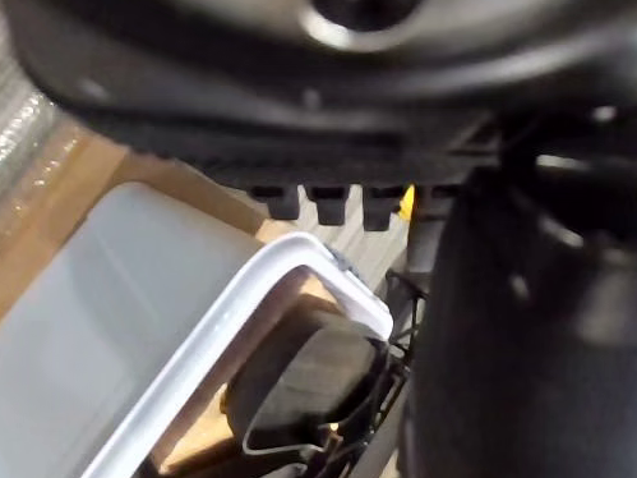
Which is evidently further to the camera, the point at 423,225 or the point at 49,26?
the point at 423,225

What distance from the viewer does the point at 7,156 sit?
2.073 ft

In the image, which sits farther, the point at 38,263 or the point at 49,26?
the point at 38,263

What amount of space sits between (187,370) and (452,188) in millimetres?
306

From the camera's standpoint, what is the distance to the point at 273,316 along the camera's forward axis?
377 mm

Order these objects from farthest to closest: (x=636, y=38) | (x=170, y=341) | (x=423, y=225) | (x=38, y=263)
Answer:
(x=38, y=263) → (x=170, y=341) → (x=423, y=225) → (x=636, y=38)

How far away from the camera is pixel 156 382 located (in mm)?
324

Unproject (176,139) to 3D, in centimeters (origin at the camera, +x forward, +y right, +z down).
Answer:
(5.8, -2.0, -1.4)

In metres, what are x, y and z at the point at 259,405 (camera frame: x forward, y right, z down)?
(0.352, -0.053, 0.153)

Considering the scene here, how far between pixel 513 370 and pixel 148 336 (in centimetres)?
36.2

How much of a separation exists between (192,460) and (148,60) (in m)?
0.41

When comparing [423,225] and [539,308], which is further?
[423,225]

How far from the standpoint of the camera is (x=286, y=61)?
46 mm

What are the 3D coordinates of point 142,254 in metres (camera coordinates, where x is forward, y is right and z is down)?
(0.425, -0.186, 0.018)

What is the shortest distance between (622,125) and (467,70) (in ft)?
0.07

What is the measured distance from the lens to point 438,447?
5.9 cm

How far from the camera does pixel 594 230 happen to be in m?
0.04

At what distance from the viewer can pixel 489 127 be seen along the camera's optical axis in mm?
49

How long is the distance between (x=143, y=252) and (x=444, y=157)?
0.42 m

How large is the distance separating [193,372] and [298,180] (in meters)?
0.30

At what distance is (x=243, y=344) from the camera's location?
1.178ft

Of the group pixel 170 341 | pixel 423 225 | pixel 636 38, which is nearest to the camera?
pixel 636 38

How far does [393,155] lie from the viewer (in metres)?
0.06
